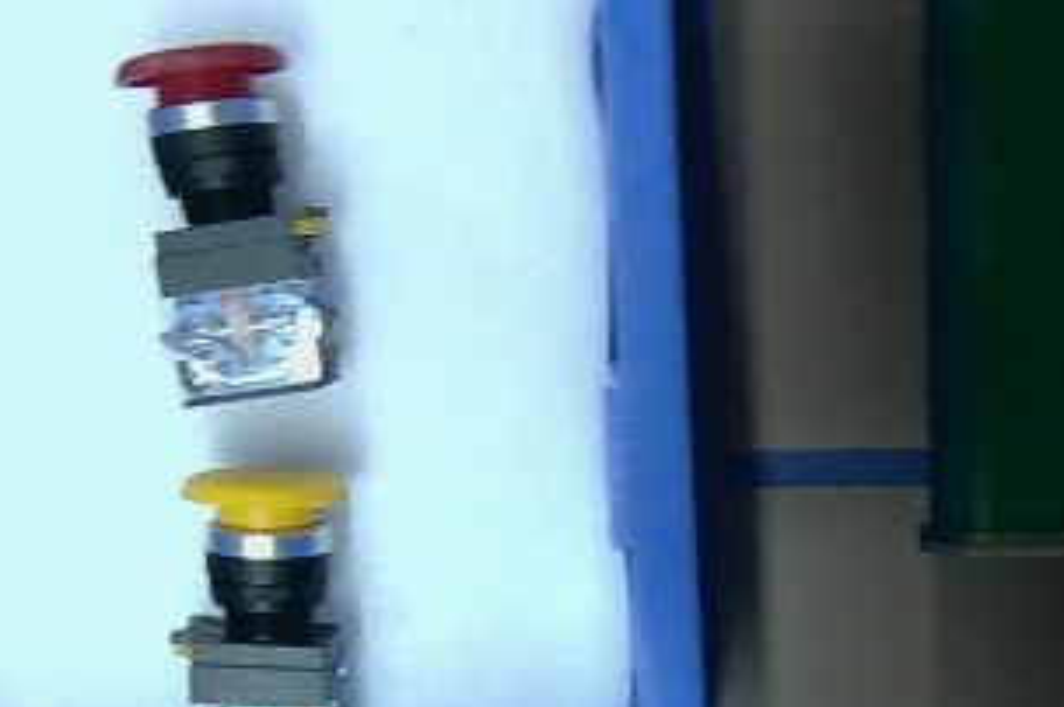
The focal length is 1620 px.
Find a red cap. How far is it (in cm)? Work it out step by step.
Location: (218, 68)
Opposite edges: (120, 82), (284, 64)
Span in the image = sqrt((284 - 120)^2 + (82 - 64)^2) = 165 px
Real span ≈ 3.8 cm
Distance = focal length * real span / span in the image = 1620 * 3.8 / 165 = 37.3 cm
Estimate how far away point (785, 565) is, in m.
0.428
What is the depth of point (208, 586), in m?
0.405
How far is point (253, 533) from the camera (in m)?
0.391
